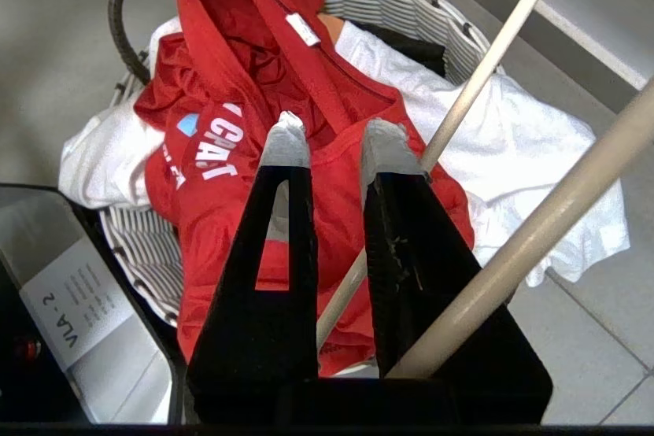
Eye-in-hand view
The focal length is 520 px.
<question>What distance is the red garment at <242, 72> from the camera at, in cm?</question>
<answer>39.0 centimeters.</answer>
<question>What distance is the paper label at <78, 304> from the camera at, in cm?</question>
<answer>52.5 centimeters.</answer>
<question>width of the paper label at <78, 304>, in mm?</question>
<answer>96 millimeters.</answer>
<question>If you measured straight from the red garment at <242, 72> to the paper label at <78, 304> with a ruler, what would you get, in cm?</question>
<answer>31.3 centimeters.</answer>
